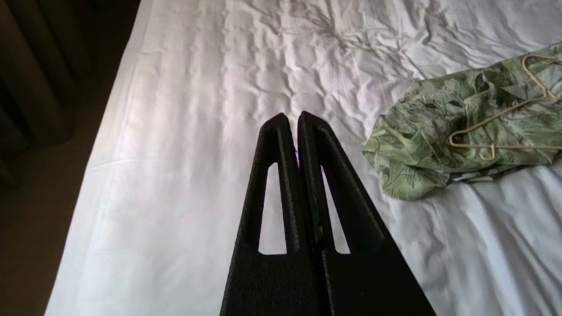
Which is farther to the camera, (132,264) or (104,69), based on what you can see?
(104,69)

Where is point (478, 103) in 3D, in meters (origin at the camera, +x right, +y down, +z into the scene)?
(0.326, -0.091, 0.708)

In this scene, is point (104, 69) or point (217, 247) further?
point (104, 69)

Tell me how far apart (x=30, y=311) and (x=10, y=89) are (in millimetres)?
622

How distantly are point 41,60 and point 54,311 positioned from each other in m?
1.038

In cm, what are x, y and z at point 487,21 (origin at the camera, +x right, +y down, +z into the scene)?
(44.9, -30.1, 92.5)

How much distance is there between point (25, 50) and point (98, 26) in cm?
92.5

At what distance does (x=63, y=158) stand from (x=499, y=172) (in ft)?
4.429

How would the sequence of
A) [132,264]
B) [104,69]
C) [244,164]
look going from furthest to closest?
1. [104,69]
2. [244,164]
3. [132,264]

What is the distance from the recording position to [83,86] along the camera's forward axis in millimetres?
1660

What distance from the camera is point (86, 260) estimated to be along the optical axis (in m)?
0.577

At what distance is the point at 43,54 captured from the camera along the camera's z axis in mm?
1270

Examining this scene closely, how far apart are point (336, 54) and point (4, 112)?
0.929 metres

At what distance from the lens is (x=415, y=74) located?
82.2 cm

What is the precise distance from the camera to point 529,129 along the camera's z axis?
2.278 feet

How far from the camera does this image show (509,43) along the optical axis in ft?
2.877

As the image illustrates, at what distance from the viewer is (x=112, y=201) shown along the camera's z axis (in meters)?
0.634

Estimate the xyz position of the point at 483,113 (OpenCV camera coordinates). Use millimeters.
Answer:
(335, -74, 707)

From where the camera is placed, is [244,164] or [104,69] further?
[104,69]

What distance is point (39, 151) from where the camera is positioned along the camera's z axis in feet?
4.757

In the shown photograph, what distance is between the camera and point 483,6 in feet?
3.132

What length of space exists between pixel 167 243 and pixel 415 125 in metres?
0.424

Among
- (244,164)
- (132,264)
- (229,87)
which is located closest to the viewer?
(132,264)
